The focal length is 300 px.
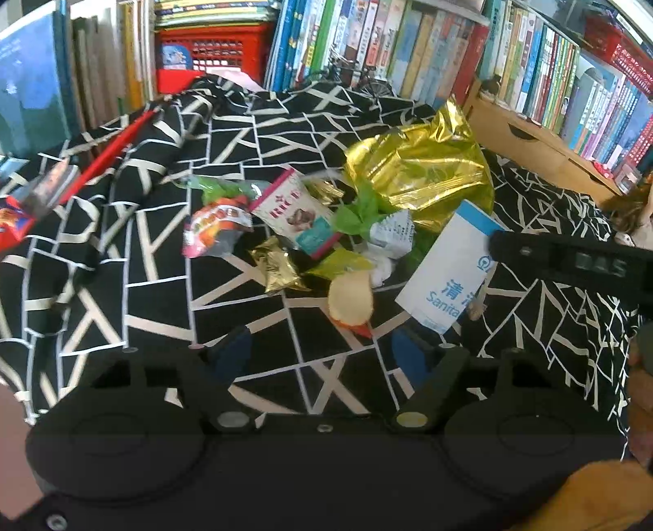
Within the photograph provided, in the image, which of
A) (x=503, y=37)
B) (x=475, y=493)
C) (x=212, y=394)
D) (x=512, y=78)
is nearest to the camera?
(x=475, y=493)

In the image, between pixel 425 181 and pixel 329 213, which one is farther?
pixel 329 213

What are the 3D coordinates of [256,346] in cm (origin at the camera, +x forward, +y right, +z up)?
(24.6, -5.7, -7.4)

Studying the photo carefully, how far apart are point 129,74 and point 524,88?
29.36 inches

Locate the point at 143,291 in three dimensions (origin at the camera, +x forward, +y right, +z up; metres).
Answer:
(0.254, -0.174, -0.032)

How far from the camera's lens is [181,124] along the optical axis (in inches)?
13.48

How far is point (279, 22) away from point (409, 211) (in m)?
0.419

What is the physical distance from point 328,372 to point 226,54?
52.8 cm

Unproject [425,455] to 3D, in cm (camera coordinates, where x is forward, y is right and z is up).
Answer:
(4.7, 1.9, -3.7)

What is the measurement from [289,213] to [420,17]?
0.430 metres

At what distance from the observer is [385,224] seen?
9.85 inches

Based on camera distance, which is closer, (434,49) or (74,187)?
(74,187)

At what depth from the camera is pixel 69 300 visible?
8.65 inches

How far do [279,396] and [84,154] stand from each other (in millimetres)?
369

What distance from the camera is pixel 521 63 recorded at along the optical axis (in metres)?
0.407

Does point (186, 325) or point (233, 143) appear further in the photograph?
point (233, 143)

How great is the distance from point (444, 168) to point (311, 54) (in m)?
0.376

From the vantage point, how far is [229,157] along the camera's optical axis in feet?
1.233

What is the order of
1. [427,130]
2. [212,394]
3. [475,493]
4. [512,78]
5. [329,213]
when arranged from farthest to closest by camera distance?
[512,78] > [329,213] > [427,130] > [212,394] > [475,493]

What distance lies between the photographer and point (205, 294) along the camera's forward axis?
26.5 centimetres

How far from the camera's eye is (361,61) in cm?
46.9

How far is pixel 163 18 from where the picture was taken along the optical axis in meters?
0.370

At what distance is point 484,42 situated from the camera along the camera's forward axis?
1.195ft
